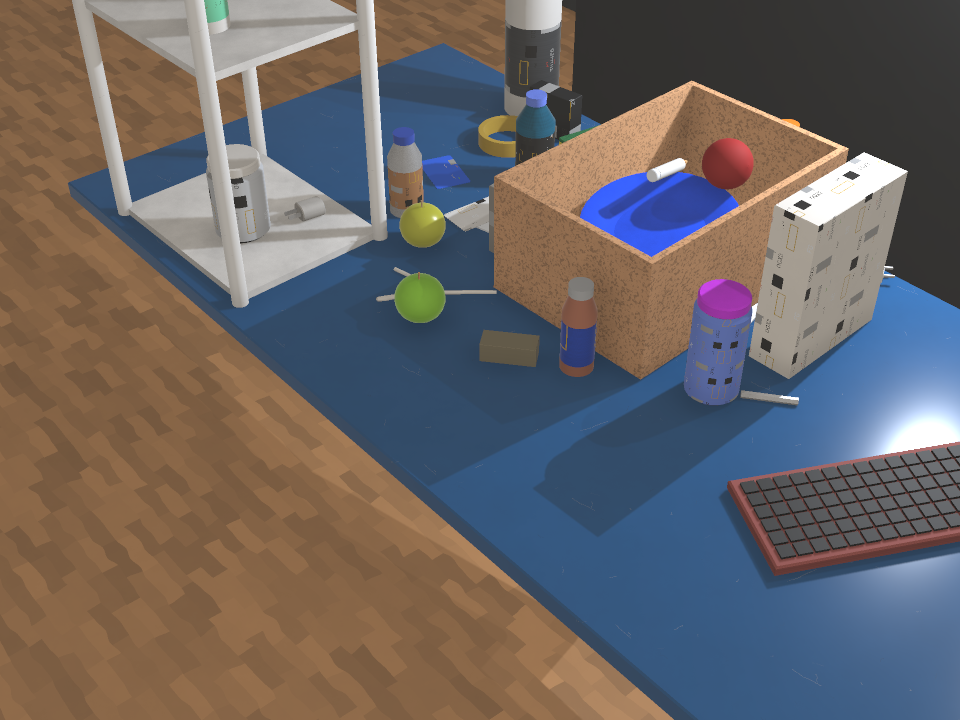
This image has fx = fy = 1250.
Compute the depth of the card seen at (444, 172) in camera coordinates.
roughly 1.90 metres

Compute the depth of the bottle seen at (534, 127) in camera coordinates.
roughly 1.80 metres

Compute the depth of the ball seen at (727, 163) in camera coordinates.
roughly 1.61 metres

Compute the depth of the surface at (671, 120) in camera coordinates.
roughly 1.75 metres

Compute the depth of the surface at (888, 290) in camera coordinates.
roughly 1.66 metres

